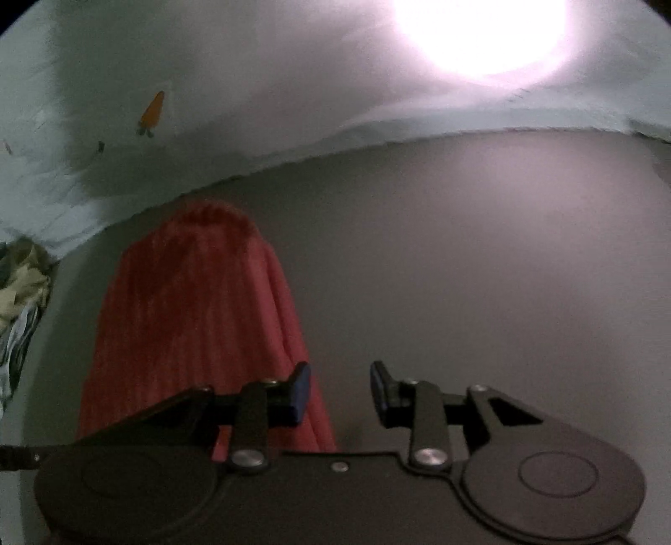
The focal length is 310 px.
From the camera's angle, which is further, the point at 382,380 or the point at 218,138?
the point at 218,138

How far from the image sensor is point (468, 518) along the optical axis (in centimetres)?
3.8

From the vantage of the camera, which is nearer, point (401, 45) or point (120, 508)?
point (120, 508)

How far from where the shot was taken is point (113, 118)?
29.1cm

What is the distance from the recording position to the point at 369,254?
0.802 feet

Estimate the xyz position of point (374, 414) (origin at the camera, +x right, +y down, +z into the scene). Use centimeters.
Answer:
(1.9, 7.1, 16.9)

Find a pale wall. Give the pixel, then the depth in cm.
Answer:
[251,84], 27.3 cm

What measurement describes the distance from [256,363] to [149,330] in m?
0.118

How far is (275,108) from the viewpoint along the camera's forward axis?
0.300m

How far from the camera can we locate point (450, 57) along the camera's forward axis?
0.236 m

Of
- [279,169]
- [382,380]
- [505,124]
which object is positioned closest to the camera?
[382,380]

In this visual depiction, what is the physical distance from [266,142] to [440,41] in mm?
232

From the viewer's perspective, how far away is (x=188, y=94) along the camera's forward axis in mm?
277

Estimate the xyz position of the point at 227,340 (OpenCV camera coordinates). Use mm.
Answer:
(-75, 32, 192)

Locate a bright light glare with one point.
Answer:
(482, 29)

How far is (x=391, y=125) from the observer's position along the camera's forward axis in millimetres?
315

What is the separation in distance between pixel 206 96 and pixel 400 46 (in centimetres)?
21.9

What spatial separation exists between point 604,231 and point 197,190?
0.501 meters

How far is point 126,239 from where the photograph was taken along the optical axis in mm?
424

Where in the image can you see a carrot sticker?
[151,111]
